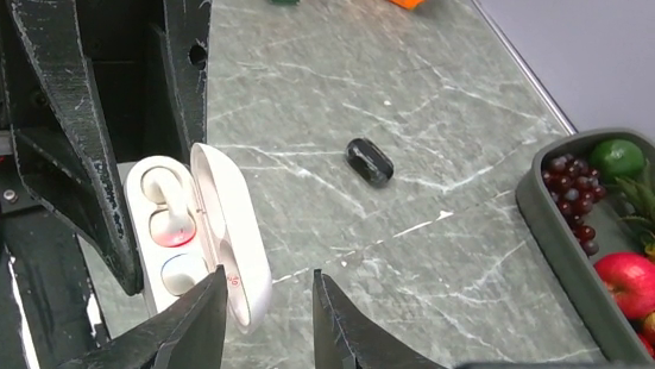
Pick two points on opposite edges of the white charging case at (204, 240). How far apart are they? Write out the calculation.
Real size ≈ 4.0 cm
Edge pixels: (139, 251), (258, 231)
Size in pixels = √((258 − 139)² + (251 − 231)²) = 121 px
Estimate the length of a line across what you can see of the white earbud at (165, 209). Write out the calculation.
Real size ≈ 2.8 cm
Edge pixels: (152, 169), (178, 245)
Size in pixels = √((178 − 152)² + (245 − 169)²) = 80 px
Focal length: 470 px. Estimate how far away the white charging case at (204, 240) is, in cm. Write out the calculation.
Depth = focal length × real size / size in pixels = 470 × 4.0 / 121 = 15.5 cm
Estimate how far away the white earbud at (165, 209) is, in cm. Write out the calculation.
Depth = focal length × real size / size in pixels = 470 × 2.8 / 80 = 16.4 cm
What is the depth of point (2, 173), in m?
0.46
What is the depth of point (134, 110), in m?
0.20
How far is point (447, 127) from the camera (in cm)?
66.0
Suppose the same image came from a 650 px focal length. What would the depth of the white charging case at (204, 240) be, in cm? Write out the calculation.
Depth = focal length × real size / size in pixels = 650 × 4.0 / 121 = 21.5 cm
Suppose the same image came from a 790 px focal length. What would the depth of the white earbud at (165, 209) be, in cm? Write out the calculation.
Depth = focal length × real size / size in pixels = 790 × 2.8 / 80 = 27.6 cm
